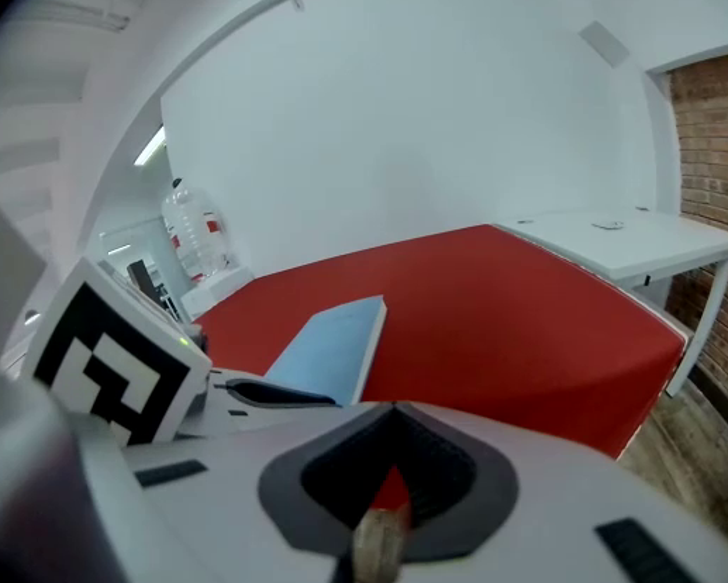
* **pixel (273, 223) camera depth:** 98.5 cm.
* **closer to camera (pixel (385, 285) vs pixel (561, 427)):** Pixel (561, 427).
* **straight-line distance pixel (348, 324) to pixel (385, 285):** 18.0 cm.
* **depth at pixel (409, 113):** 67.7 cm.
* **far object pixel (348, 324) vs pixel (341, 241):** Pixel (341, 241).
